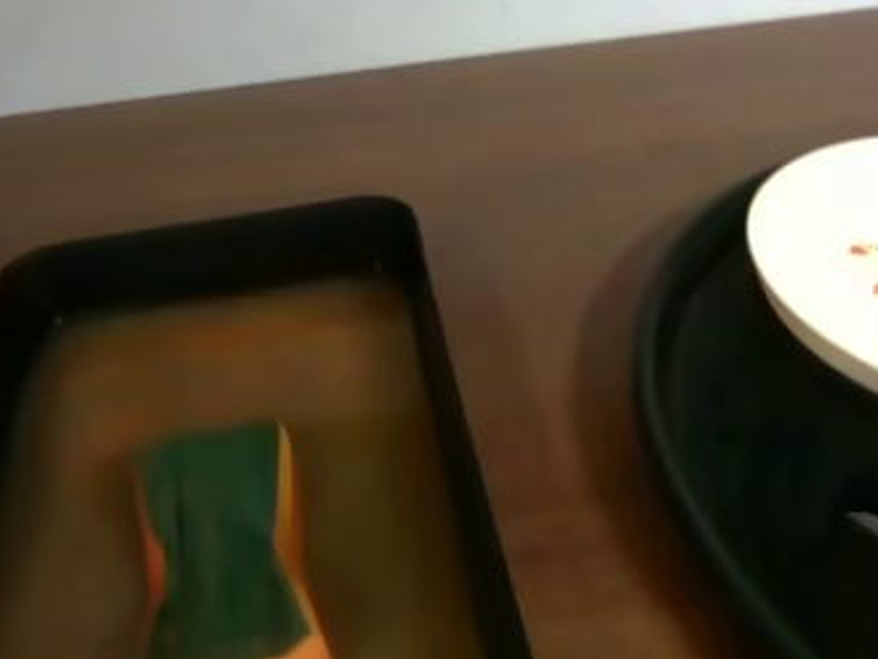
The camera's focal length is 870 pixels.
> In the camera's view, would moving the gripper a little to the left bring it sideways nearer to the sponge @ [233, 652]?
(A) yes (B) no
A
> Starting at the middle of the photo, does the path to the sponge @ [233, 652] head towards or away from the right border?
(A) away from (B) towards
A
